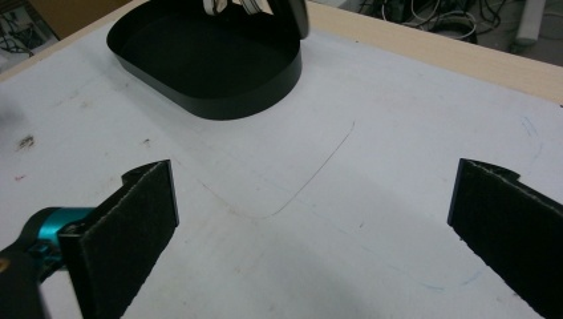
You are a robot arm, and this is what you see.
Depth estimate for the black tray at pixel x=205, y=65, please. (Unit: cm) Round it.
Maybe 36 centimeters.
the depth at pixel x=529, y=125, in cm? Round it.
About 24 centimeters.
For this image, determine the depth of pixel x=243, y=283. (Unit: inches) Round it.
Depth: 8 inches.
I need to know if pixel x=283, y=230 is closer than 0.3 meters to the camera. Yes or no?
Yes.
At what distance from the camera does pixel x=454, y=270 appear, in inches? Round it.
Roughly 7 inches.
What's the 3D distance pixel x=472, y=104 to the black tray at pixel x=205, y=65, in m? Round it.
Straight line: 0.29 meters.
